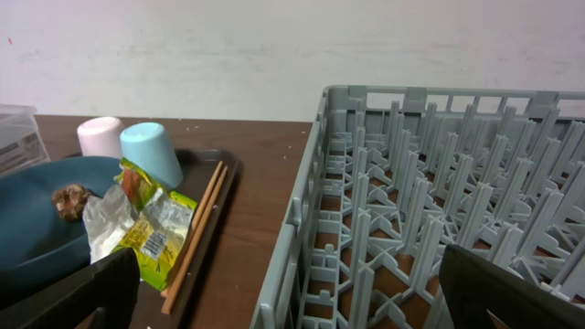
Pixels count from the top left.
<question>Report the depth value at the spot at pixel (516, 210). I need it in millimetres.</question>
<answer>352</answer>
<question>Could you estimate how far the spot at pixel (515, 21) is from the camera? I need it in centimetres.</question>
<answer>46.8</answer>
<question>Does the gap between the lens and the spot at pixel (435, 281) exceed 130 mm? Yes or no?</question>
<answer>Yes</answer>
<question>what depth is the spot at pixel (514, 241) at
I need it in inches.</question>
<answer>8.9</answer>
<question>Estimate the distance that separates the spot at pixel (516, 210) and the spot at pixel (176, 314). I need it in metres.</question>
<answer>0.389</answer>
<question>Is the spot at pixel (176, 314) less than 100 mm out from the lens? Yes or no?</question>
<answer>No</answer>
